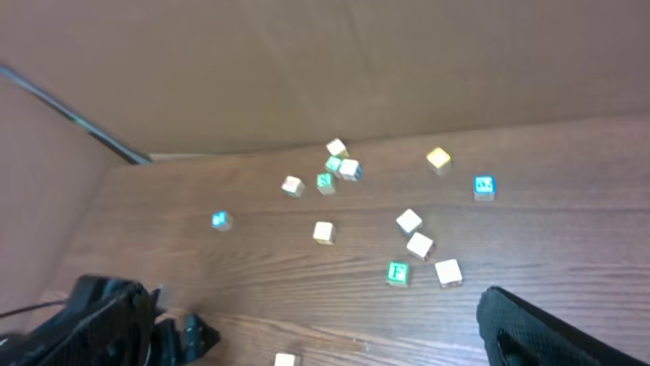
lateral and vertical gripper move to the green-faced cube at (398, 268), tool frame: right 11.5 cm, then down 26.1 cm
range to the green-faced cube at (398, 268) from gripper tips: 44.0 cm
